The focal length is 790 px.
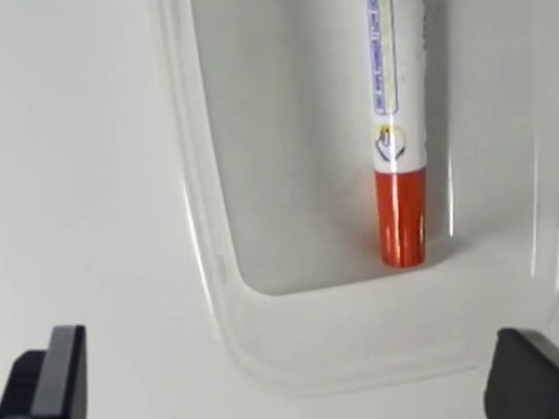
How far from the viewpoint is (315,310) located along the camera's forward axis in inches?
12.42

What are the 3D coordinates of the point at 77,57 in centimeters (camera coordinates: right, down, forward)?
(-7.0, -5.3, 27.2)

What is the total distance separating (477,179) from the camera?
1.026ft

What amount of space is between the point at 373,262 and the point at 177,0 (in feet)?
0.403

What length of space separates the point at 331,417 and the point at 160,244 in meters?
0.105

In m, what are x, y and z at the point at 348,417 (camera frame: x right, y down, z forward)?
(0.028, 0.087, 0.332)

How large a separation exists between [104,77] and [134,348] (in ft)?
0.348

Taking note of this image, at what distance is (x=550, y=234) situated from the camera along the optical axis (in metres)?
0.325

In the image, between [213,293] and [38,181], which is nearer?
[38,181]

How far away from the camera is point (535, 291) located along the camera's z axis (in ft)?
1.084

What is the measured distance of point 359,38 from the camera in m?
0.290

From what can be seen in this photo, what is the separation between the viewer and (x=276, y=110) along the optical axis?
0.954ft

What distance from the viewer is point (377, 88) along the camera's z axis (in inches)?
11.20

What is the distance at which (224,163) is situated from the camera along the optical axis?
293 mm

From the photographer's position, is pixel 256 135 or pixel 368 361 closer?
pixel 256 135

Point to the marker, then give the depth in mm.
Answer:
(395, 70), 282 mm

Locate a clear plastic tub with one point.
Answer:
(377, 333)
